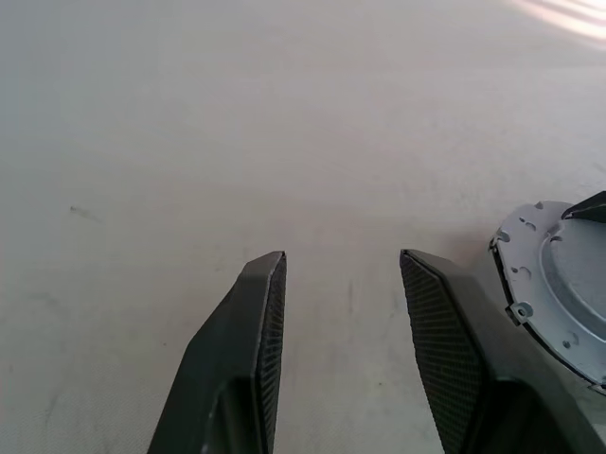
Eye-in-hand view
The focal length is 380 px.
How much distance separates the camera from the spot at [560, 366]? Answer in centimetres. Tell me briefly.
Answer:
Close to 15.0 cm.
Of the spot at [527, 298] and the spot at [260, 330], is the latter farther from the camera?
Answer:
no
dist the spot at [370, 399] to the spot at [260, 330]? Answer in centimetres. Tell me briefly.
Answer:
Straight line: 7.7 cm.
What depth would a depth sensor at the camera report for the spot at [544, 334]? Answer in centimetres. Answer in a sentence.
Answer:
I'd estimate 14.6 cm.
What's the extra depth of the spot at [471, 188] beyond the spot at [370, 399]? Answer in centimetres. Answer in a sentence.
Answer:
Depth difference is 12.1 cm.
Range to the spot at [247, 279]? Answer in centimetres. Tell me briefly.
Answer:
Roughly 7.8 cm from the viewpoint.
